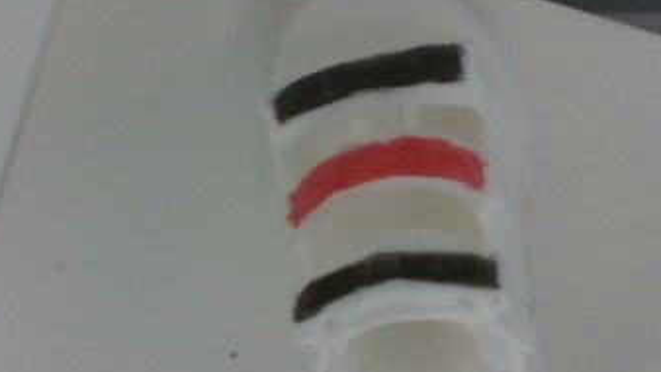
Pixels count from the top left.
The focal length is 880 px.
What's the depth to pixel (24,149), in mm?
262 millimetres.
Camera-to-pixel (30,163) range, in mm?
261 millimetres.
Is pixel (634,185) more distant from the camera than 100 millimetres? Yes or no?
Yes.
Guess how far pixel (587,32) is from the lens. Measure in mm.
220 millimetres.
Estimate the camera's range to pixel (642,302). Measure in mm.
213 millimetres.
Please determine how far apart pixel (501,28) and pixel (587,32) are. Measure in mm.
20 millimetres.
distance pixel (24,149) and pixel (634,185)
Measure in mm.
170 millimetres.
